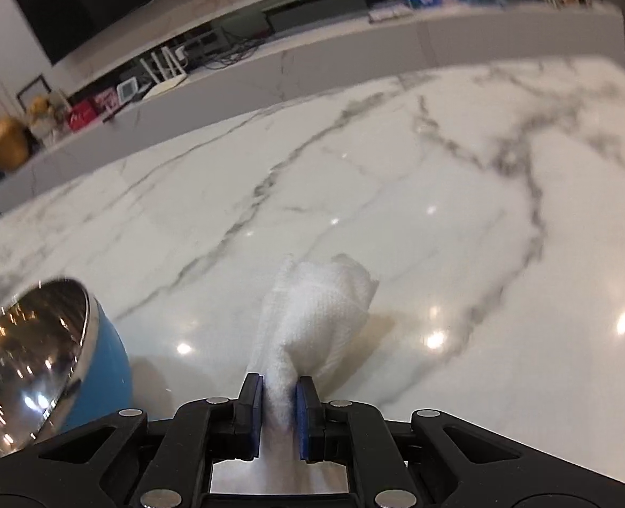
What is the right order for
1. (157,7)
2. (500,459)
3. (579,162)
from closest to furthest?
(500,459) → (579,162) → (157,7)

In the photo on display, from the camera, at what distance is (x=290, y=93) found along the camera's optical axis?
1.39 metres

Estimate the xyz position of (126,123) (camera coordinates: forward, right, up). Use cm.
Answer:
(155.6, -79.7, 58.7)

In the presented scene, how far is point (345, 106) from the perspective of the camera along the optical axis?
1.381 ft

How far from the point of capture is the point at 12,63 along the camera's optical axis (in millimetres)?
1599

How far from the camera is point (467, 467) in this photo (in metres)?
0.06

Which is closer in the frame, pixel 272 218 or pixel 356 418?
pixel 356 418

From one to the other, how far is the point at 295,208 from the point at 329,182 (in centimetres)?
3.7

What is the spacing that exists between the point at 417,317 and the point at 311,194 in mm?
146

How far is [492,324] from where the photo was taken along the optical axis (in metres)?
0.17

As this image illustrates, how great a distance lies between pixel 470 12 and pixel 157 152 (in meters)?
1.14

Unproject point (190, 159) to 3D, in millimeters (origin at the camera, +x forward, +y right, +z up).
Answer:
(456, -143, 116)

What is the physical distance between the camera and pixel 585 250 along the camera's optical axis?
0.601 feet

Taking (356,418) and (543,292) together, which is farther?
(543,292)

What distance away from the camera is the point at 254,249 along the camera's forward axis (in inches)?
10.83

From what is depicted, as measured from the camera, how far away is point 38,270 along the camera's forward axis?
0.39 m

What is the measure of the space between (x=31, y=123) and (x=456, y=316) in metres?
2.41

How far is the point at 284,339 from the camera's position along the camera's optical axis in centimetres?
13.8

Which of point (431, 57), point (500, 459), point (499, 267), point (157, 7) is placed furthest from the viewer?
point (157, 7)

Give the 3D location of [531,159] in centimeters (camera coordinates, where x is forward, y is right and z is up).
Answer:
(25.5, 15.9, 7.1)

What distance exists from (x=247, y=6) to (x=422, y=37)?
730mm

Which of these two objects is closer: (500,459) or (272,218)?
(500,459)

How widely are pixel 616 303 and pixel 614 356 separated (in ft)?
0.10
